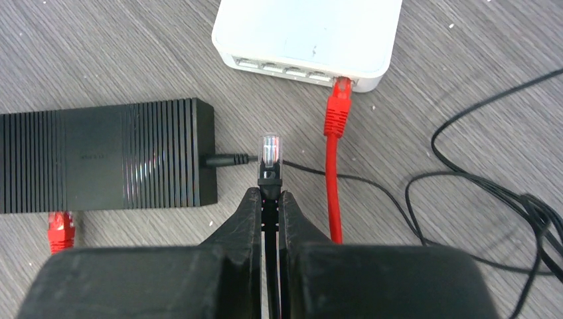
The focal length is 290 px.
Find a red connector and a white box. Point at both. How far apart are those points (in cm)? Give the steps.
Red connector: pixel (338, 104), depth ≈ 16.1 cm
White box: pixel (309, 41), depth ≈ 16.1 cm
Difference across the image ≈ 3.9 cm
Depth difference = 16.1 - 16.1 = 0.0 cm
Total distance = sqrt(difference across the image^2 + depth difference^2) = sqrt(3.9^2 + 0.0^2) = 3.9 cm
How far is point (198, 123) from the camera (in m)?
0.17
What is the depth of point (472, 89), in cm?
17.7
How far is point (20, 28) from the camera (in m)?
0.22
